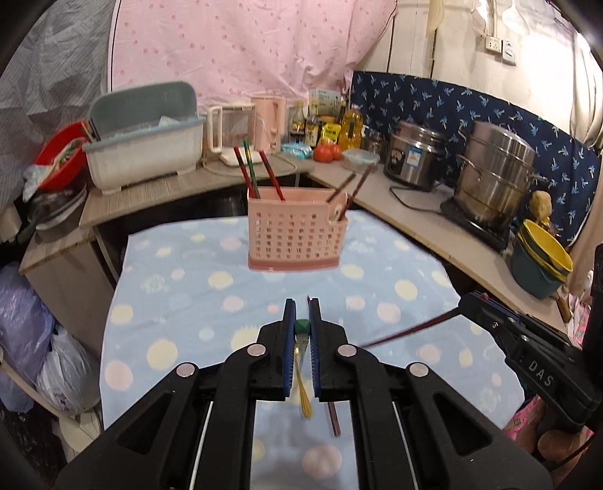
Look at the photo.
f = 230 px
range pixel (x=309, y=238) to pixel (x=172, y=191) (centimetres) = 42.2
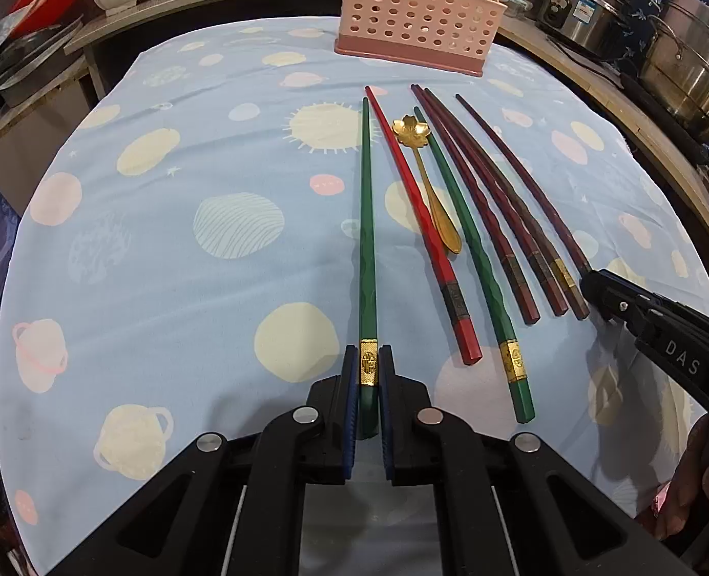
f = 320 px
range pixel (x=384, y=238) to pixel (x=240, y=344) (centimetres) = 8.8
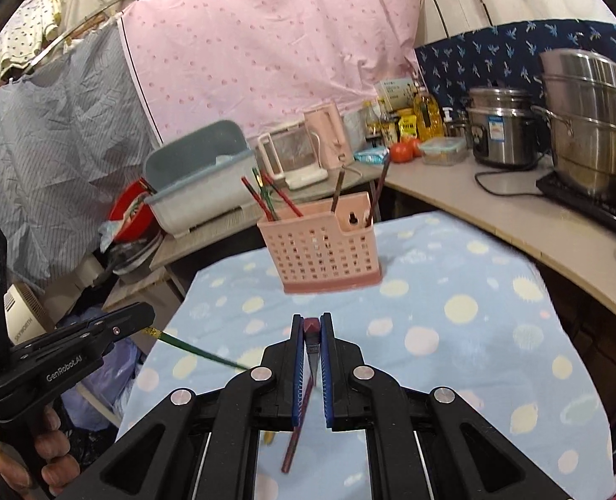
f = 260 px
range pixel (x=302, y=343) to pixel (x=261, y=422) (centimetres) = 3.9
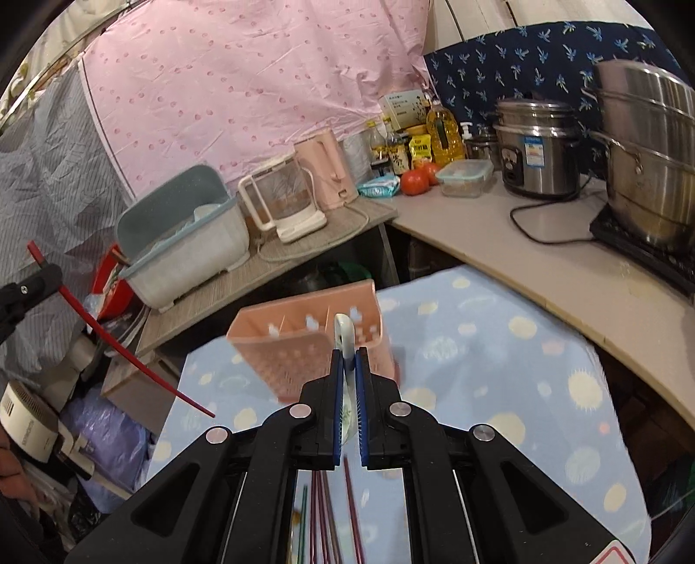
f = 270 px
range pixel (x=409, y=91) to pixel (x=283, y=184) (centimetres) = 76.2
